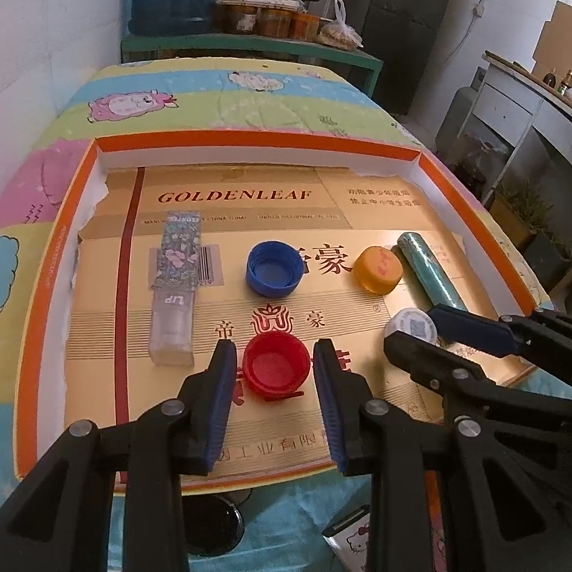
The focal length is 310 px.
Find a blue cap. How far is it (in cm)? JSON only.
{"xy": [274, 267], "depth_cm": 16.9}
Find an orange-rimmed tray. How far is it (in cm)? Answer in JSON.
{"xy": [43, 269], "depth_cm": 11.8}
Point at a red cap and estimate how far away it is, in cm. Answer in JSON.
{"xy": [276, 365], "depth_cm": 13.9}
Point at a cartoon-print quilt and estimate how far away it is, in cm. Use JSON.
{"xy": [205, 102], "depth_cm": 34.0}
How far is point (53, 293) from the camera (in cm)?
12.6
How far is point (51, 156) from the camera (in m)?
0.227
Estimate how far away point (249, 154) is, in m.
0.240
